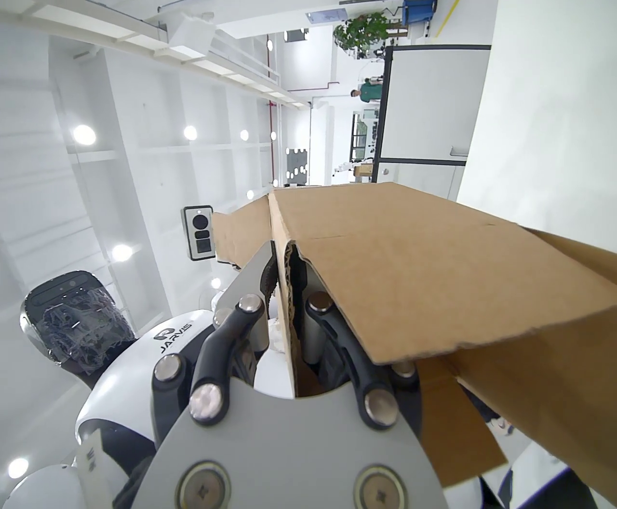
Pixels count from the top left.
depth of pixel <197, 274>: 4.653 m.
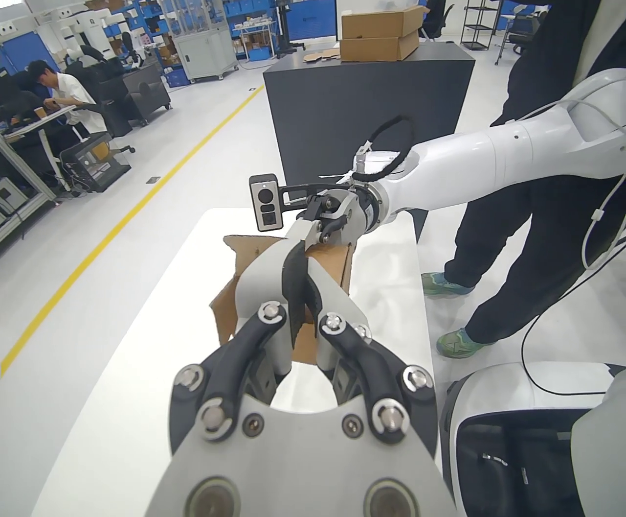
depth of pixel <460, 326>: 1.049 m.
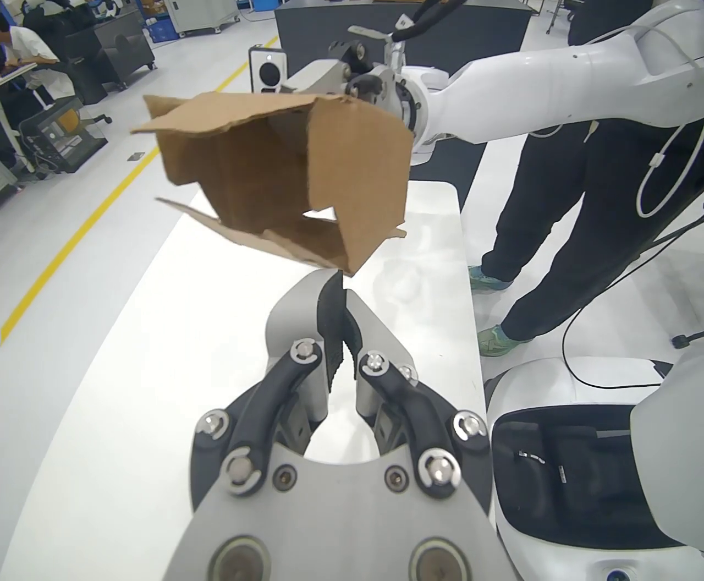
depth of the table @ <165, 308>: 0.447 m.
